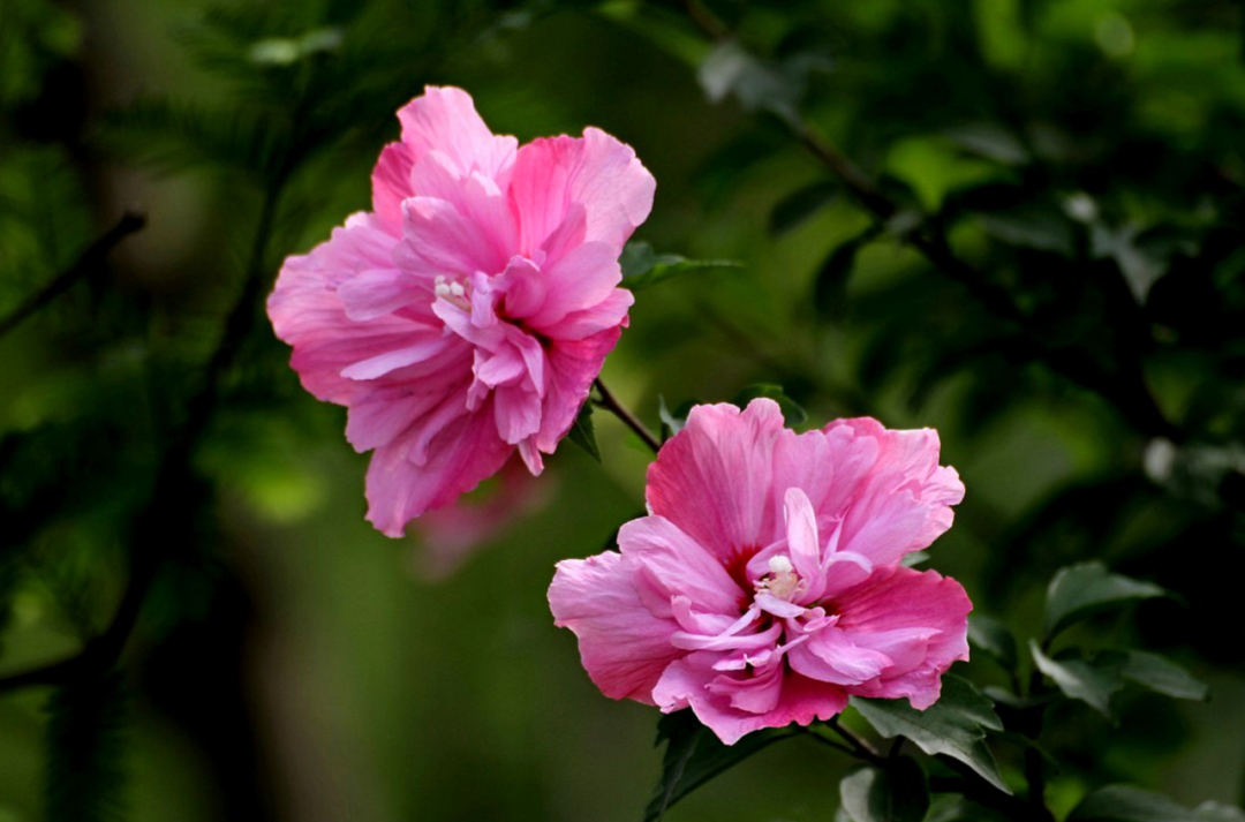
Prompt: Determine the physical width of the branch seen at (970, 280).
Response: ~6 millimetres.

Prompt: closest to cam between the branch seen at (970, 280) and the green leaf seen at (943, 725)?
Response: The green leaf.

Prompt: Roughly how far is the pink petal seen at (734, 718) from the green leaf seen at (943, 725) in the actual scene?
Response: ~49 millimetres.

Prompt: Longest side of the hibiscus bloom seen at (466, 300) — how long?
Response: ~96 millimetres.

